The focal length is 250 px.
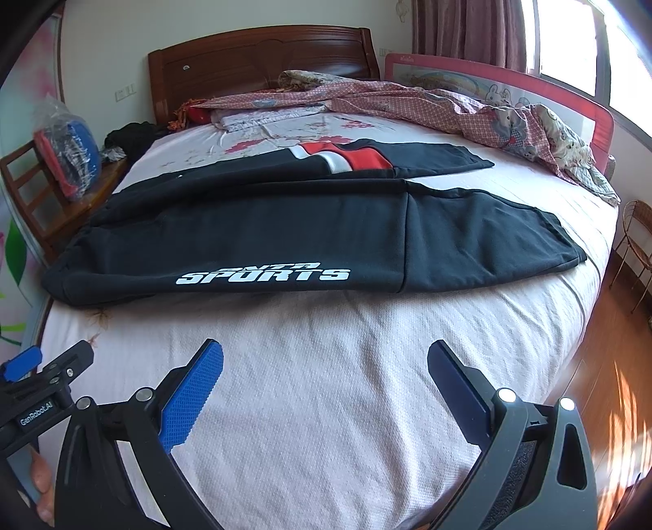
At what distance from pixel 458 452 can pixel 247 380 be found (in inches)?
6.04

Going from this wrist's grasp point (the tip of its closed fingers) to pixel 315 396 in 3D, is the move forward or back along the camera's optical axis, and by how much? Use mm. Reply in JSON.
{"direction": "forward", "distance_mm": 24}

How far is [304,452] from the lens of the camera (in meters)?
0.126

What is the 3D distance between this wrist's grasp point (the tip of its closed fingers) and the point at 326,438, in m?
0.065

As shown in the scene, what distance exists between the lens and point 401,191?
0.317 metres

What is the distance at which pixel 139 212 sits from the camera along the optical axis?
1.024 ft

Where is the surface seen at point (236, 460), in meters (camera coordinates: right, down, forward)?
(-0.056, 0.117, 0.120)

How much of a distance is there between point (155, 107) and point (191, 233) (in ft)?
5.376

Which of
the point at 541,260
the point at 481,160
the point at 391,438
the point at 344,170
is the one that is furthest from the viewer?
the point at 481,160

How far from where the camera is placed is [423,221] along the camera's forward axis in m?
0.275

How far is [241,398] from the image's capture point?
151 millimetres

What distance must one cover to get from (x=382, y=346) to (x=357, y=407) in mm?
49

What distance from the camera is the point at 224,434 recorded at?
0.131 meters

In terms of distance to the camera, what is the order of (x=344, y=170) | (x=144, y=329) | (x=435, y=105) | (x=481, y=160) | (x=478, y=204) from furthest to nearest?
(x=435, y=105) → (x=481, y=160) → (x=344, y=170) → (x=478, y=204) → (x=144, y=329)

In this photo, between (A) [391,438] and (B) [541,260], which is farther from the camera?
(B) [541,260]

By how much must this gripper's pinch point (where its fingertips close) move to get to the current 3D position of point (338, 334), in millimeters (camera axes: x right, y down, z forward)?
(8, 9, 57)

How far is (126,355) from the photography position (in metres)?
0.165

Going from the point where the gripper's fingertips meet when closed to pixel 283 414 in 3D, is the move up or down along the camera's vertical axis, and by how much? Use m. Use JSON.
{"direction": "down", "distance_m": 0.054}

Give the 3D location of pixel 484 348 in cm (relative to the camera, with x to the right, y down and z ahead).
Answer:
(12.9, 6.1, 17.0)

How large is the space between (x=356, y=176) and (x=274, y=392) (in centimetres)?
30.3

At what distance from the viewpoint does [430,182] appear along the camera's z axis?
1.205 ft

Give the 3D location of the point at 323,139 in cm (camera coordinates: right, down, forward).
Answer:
(-0.6, -33.4, 56.5)

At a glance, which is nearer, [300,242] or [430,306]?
[430,306]

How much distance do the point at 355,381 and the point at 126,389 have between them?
18.5cm

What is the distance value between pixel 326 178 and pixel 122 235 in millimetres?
319

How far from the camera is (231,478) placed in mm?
110

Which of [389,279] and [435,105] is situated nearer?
[389,279]
